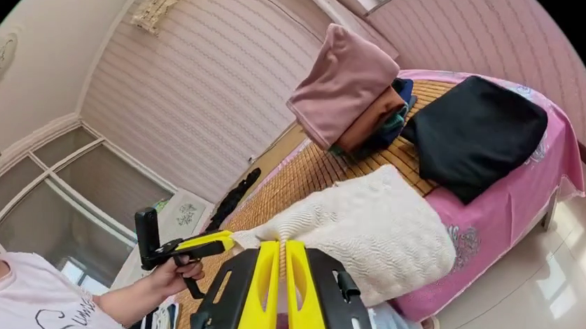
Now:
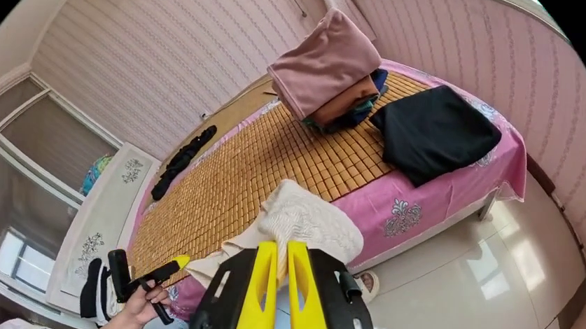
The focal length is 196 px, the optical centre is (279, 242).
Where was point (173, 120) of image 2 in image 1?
[222, 166]
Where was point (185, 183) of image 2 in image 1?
[232, 224]
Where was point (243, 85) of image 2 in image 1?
[284, 126]
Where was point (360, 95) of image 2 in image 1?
[384, 110]
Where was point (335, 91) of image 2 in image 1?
[356, 111]
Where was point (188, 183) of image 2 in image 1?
[234, 224]
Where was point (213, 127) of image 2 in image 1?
[258, 170]
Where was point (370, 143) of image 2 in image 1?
[406, 161]
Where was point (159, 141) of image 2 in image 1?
[211, 186]
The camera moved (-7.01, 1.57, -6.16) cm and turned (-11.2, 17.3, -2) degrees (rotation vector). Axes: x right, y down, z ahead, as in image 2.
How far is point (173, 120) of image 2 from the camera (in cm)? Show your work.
In image 1: (222, 166)
Lens distortion: too large to triangulate
Estimated depth ≈ 181.8 cm
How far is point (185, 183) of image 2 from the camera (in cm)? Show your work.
In image 1: (232, 224)
Lens distortion: too large to triangulate
Estimated depth ≈ 119.6 cm
